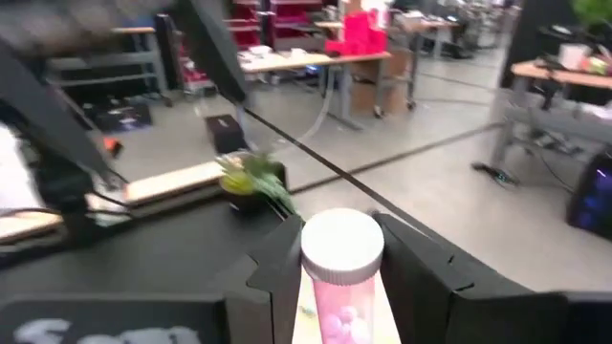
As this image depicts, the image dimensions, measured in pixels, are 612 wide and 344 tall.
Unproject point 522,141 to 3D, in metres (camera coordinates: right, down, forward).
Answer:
(1.691, -0.251, 2.406)

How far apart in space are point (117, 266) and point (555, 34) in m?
2.91

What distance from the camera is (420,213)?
2030 millimetres

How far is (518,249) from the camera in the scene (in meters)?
1.72

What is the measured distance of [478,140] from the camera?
300.2cm

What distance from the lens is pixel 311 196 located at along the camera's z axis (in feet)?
7.36

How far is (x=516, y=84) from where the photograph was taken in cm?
220.0

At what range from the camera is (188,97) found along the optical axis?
434.3cm

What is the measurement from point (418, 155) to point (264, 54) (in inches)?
63.80

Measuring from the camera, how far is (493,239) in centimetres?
179.5

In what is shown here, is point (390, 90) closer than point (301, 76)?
Yes

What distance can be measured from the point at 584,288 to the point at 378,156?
162.3cm

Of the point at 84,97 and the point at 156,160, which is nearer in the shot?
the point at 156,160

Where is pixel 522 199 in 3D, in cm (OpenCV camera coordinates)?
(150.0, 17.7, 213.4)

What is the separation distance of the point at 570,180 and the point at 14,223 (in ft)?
10.11

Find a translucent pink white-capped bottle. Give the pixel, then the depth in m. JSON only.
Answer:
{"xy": [339, 277], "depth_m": 0.087}

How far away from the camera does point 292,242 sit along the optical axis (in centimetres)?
8.2

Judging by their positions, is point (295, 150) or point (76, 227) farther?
point (295, 150)
